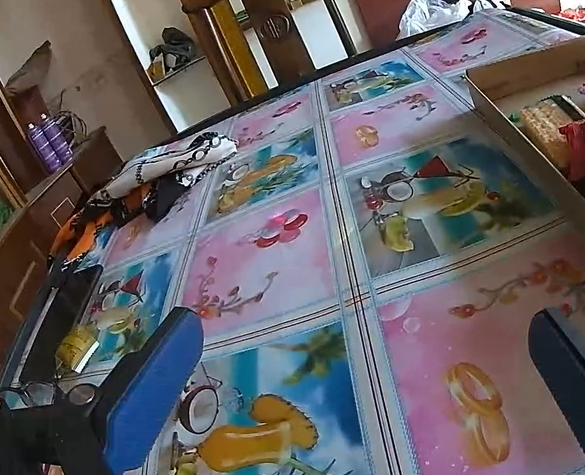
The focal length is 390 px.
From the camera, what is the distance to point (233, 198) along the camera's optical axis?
404mm

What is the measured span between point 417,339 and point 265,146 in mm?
349

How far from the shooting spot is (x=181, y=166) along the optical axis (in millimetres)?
476

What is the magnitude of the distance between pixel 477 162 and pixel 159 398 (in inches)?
10.85

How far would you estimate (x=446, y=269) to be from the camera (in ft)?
0.71

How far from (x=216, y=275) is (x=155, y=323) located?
0.219 ft

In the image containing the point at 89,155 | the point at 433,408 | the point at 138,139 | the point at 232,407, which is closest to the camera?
the point at 433,408

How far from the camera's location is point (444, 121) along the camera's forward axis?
1.110ft

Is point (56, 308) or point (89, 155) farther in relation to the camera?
point (89, 155)

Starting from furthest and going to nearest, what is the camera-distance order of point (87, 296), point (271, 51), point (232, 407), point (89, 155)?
point (89, 155) → point (271, 51) → point (87, 296) → point (232, 407)

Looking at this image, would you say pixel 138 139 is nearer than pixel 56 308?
No

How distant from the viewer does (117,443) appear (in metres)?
0.07

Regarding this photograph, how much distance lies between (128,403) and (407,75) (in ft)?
1.65

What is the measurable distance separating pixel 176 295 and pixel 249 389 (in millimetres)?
130

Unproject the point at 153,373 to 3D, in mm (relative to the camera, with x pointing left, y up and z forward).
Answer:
(35, -33, 86)

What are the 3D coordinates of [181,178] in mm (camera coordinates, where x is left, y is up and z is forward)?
(141, 70, 469)

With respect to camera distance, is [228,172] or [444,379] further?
[228,172]

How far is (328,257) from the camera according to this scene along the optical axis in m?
0.27

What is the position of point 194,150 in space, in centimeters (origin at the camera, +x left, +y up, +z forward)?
(12.7, 10.7, 47.3)

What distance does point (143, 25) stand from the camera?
4.458 ft

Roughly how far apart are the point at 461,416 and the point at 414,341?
0.165 feet

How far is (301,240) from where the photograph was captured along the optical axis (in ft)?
0.97

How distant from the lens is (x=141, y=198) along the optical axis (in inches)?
19.16
